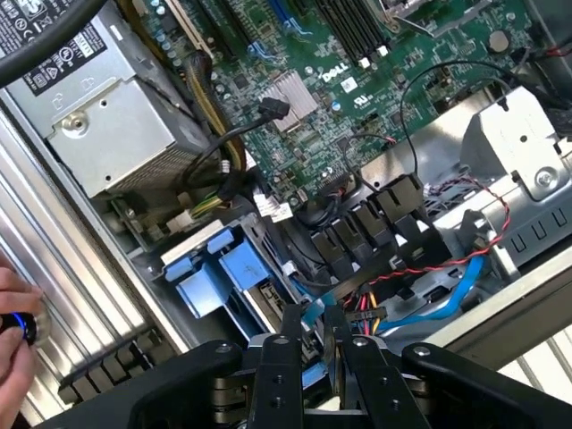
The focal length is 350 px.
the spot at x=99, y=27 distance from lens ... 8 inches
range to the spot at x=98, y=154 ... 8 inches
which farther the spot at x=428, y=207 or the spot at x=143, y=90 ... the spot at x=428, y=207
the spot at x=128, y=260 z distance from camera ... 8 inches
